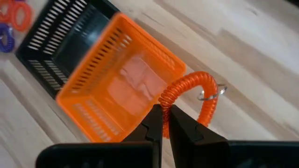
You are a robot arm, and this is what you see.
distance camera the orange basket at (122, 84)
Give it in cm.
24.3 centimeters.
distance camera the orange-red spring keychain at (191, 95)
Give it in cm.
21.8 centimeters.
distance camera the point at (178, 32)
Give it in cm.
22.5 centimeters.
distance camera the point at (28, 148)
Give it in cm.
29.6 centimeters.
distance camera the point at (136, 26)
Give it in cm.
18.0 centimeters.
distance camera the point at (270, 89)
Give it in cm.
19.4 centimeters.
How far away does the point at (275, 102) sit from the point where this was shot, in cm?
19.3 centimeters.
